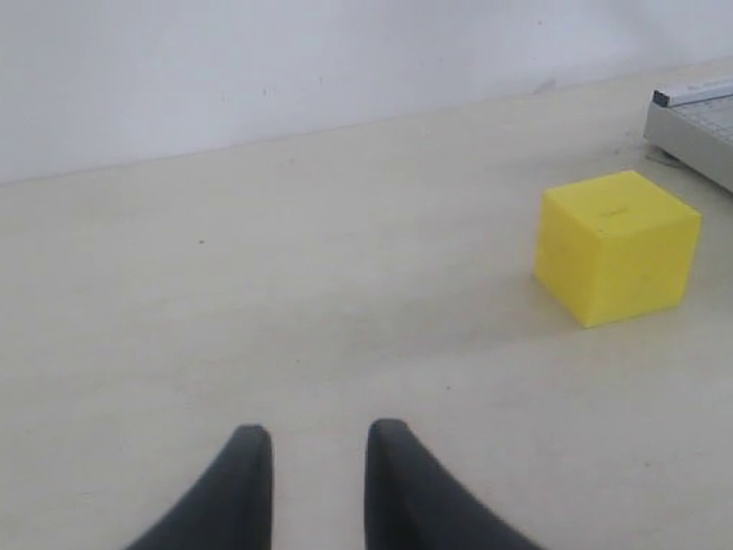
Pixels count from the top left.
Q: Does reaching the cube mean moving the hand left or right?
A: Right
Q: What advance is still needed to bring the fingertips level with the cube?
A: 10.4 inches
